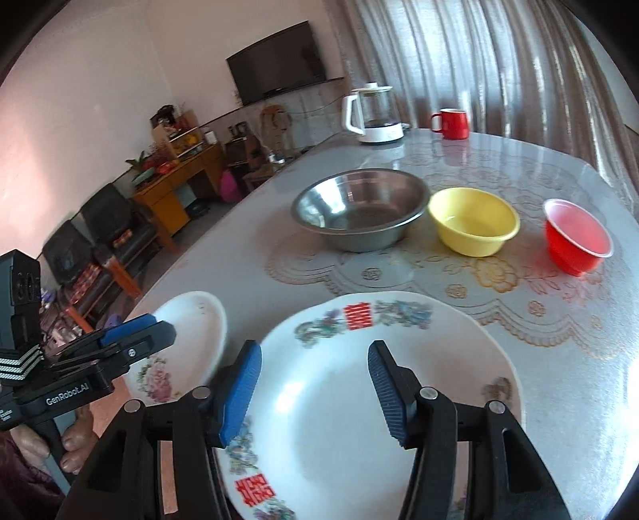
<question>Determine the distance from the rose plate seen at 187,332 to the steel bowl seen at 360,208.</question>
<answer>11.1 in</answer>
<question>camera to the white kettle seen at 374,114 distance pls</question>
<answer>21.2 in</answer>
<question>How do the steel bowl seen at 360,208 and the red mug seen at 451,124 compare, which is closer to the camera?</question>
<answer>The steel bowl</answer>
<question>Which is the more faraway one, the point at 159,323 or the point at 168,320?</question>
<answer>The point at 168,320</answer>
<question>Taking 5.7 in as the threshold, is the yellow bowl seen at 475,228 beyond it from the camera?</question>
<answer>Yes</answer>
<question>Tell me the distance between the camera and the rose plate seen at 187,332.</question>
<answer>10.3 in</answer>
